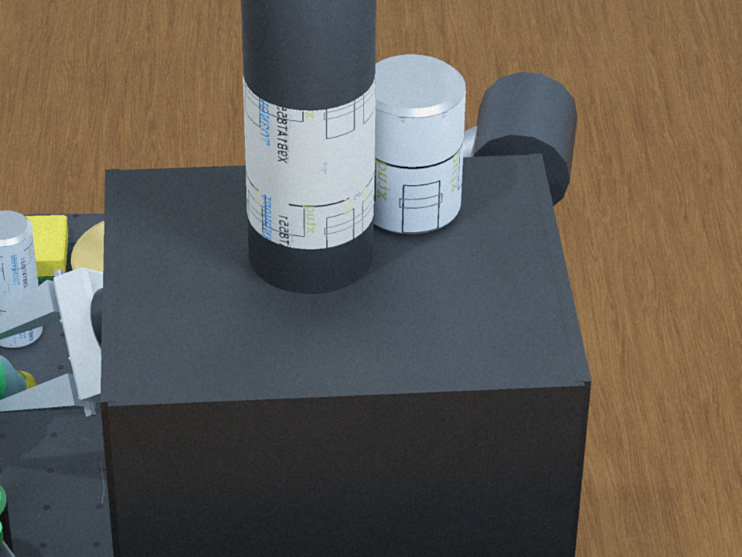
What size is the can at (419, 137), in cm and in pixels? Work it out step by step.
Real span ≈ 12.6 cm
Edges: (417, 234), (421, 55)
Span in pixels = √((421 − 417)² + (234 − 55)²) = 179 px
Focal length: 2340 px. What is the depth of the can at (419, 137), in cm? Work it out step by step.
Distance from the camera = focal length × real span ÷ span in pixels = 2340 × 12.6 ÷ 179 = 164.7 cm
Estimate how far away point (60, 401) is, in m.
2.002
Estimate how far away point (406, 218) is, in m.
1.657
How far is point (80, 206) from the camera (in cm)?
389.2
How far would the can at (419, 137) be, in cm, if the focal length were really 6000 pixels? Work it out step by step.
Distance from the camera = focal length × real span ÷ span in pixels = 6000 × 12.6 ÷ 179 = 422.3 cm
